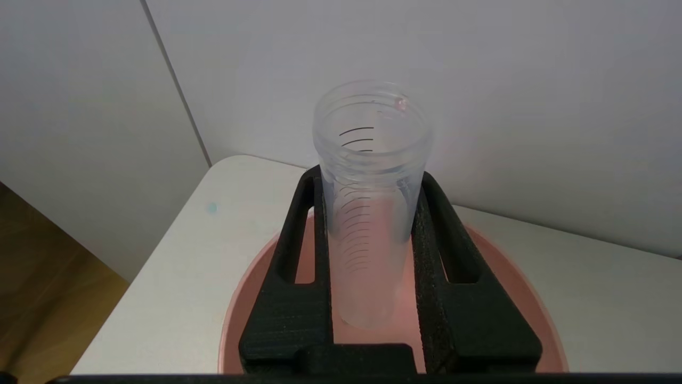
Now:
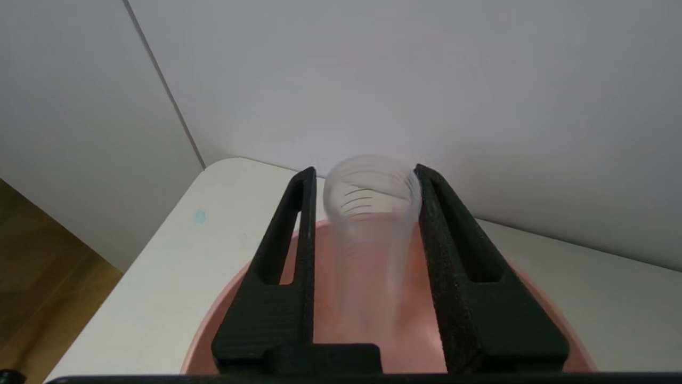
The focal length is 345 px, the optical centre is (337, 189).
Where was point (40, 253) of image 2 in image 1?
[27, 254]
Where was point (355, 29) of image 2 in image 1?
[355, 43]
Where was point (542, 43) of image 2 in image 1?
[510, 57]
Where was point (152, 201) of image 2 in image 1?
[155, 198]
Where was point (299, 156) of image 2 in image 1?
[304, 152]
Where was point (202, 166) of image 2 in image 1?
[209, 164]
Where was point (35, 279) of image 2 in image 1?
[23, 281]
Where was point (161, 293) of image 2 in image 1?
[181, 277]
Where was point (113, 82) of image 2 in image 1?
[129, 86]
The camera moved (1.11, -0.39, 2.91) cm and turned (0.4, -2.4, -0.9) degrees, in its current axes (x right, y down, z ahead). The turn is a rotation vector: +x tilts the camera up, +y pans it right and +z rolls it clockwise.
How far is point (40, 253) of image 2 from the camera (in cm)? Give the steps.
Match in image 1: (27, 254)
Lens distortion: small
Corrected for the turn = (27, 254) rotated by (-0.4, 2.4, 0.9) degrees = (51, 250)
Disparity in x = 51 - 40 = 11 px
Pixels from centre = 51 - 337 = -286 px
Depth = (focal length × move right - pixels from centre × move ahead) / disparity = (345 × 1.11 - (-286) × 2.91) / 11 = (382.95 - (-832.26)) / 11 = 1215.21 / 11 = 110.5 cm
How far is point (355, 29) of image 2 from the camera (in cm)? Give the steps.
Match in image 1: (355, 43)
Lens distortion: small
Corrected for the turn = (355, 43) rotated by (-0.4, 2.4, 0.9) degrees = (372, 46)
Disparity in x = 372 - 355 = 17 px
Pixels from centre = 372 - 337 = 35 px
Depth = (focal length × move right - pixels from centre × move ahead) / disparity = (345 × 1.11 - 35 × 2.91) / 17 = (382.95 - 101.85) / 17 = 281.1 / 17 = 16.5 cm
